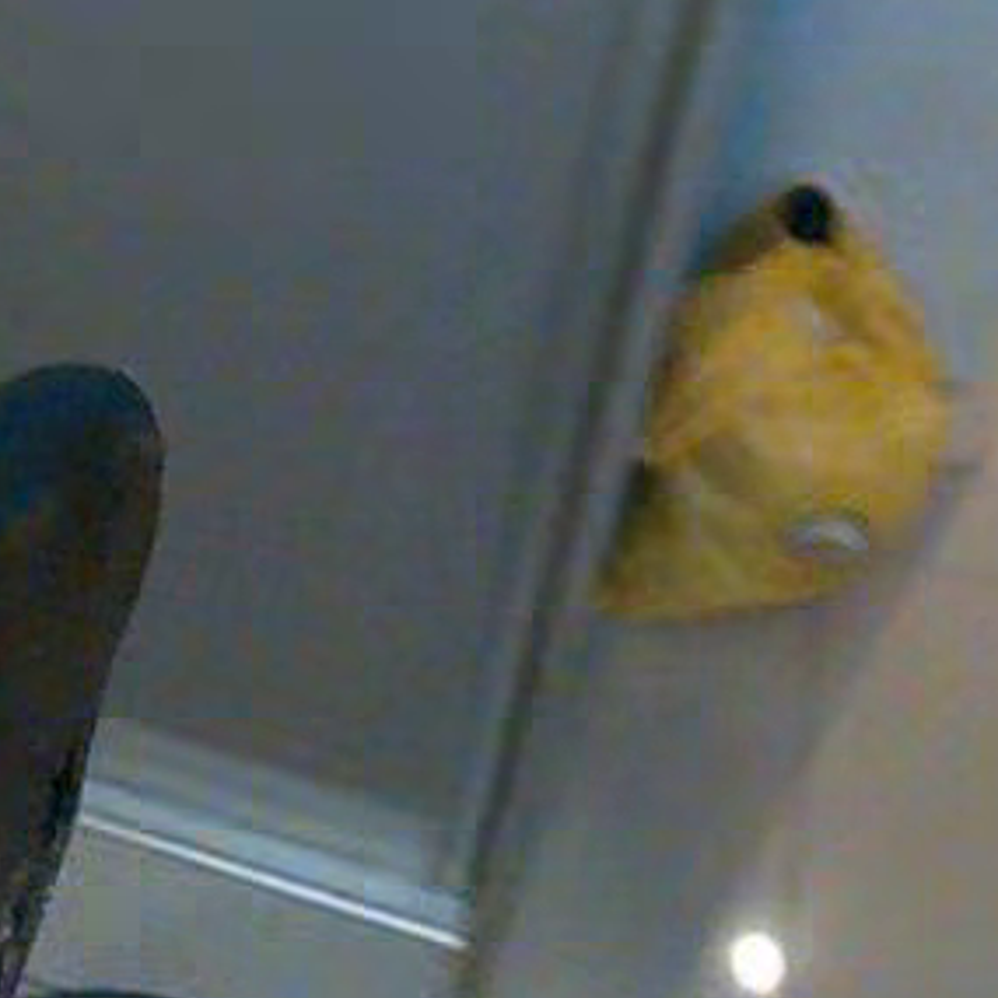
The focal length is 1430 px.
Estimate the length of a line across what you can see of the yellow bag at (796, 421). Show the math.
Physical size ≈ 29.6 cm
Edges: (747, 606), (850, 224)
Size in pixels = √((850 - 747)² + (606 - 224)²) = 396 px
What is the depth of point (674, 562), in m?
1.025
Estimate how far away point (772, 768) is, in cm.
97.3
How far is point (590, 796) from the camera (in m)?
0.941
